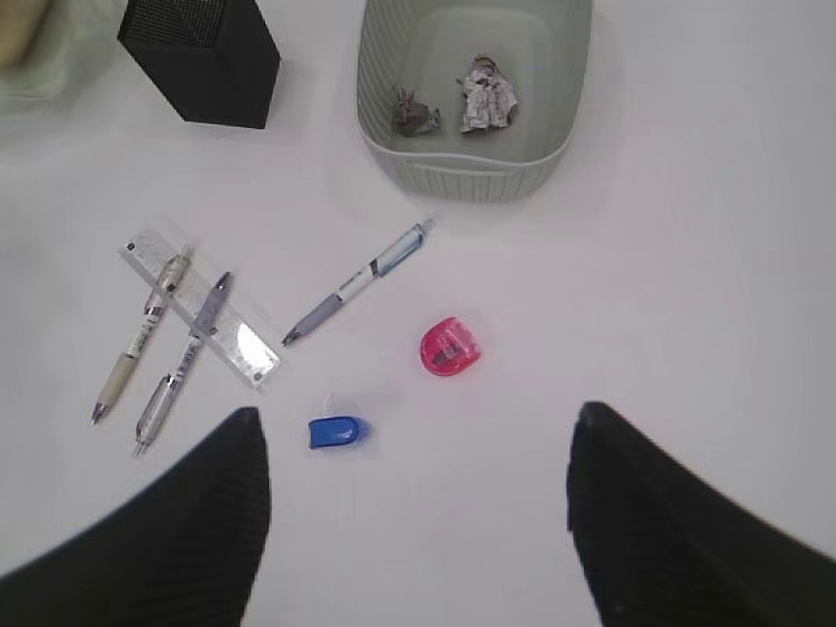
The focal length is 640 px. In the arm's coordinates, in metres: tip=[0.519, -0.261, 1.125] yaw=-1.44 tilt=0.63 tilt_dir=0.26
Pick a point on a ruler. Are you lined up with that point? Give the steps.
Ruler: pixel (233, 340)
Going straight down, the gripper lands at: (449, 418)
Gap right in the picture ~ -0.164 m
Gap up in the picture ~ 0.061 m
Picture right, in the arm's axes = (cos(yaw), sin(yaw)) = (cos(-1.44), sin(-1.44)) = (0.130, -0.991)
Picture up, in the arm's axes = (-sin(yaw), cos(yaw)) = (0.991, 0.130)
Move = gap right * picture right + gap up * picture up = -0.164 * (0.130, -0.991) + 0.061 * (0.991, 0.130) = (0.039, 0.170) m
Goal = tip + move = (0.519, -0.261) + (0.039, 0.170) = (0.558, -0.091) m
Distance to move = sqrt(0.039**2 + 0.170**2) = 0.174 m
Lined up (within 0.02 m)? 0.174 >= 0.02, so no
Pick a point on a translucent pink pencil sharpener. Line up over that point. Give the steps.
Translucent pink pencil sharpener: pixel (451, 349)
Going straight down, the gripper lands at: (449, 418)
Gap right in the picture ~ 0.002 m
Gap up in the picture ~ 0.049 m
Picture right, in the arm's axes = (cos(yaw), sin(yaw)) = (cos(-1.44), sin(-1.44)) = (0.130, -0.991)
Picture up, in the arm's axes = (-sin(yaw), cos(yaw)) = (0.991, 0.130)
Move = gap right * picture right + gap up * picture up = 0.002 * (0.130, -0.991) + 0.049 * (0.991, 0.130) = (0.049, 0.004) m
Goal = tip + move = (0.519, -0.261) + (0.049, 0.004) = (0.568, -0.257) m
Distance to move = sqrt(0.049**2 + 0.004**2) = 0.049 m
Already lined up (within 0.02 m)? 0.049 >= 0.02, so no
